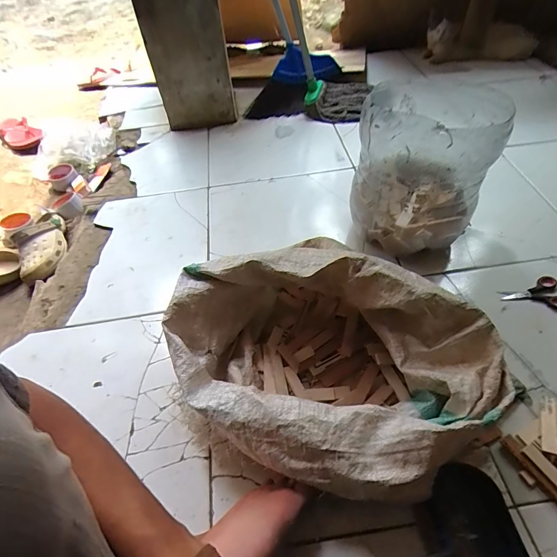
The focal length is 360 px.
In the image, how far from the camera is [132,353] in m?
0.656

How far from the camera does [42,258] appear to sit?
847 mm

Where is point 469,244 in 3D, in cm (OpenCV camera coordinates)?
(40.7, -7.2, 77.0)

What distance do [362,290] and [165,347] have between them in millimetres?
375

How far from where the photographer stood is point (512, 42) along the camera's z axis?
4.032ft

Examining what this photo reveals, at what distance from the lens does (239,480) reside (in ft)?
1.694

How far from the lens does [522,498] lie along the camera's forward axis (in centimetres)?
47.8

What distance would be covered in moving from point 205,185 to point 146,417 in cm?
62.3

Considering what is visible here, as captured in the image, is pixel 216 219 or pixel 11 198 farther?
pixel 11 198

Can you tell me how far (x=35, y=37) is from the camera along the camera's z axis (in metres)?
1.507

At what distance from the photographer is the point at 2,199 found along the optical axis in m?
1.060

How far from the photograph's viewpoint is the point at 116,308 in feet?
2.370

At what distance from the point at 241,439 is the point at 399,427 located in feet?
0.635

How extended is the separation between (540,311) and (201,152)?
896 mm

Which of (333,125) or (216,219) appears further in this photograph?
(333,125)

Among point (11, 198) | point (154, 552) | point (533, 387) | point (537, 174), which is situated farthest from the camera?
point (11, 198)

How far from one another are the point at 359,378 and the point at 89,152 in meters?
1.056

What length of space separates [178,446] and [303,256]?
0.349 m

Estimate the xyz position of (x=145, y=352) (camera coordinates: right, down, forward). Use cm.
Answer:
(-24.2, 13.5, 65.5)

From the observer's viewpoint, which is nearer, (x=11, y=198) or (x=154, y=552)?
(x=154, y=552)

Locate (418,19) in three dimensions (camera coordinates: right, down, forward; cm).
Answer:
(51.6, -95.7, 133.4)

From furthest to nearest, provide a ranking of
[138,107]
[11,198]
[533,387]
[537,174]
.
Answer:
[138,107]
[11,198]
[537,174]
[533,387]

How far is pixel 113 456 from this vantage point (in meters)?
0.338
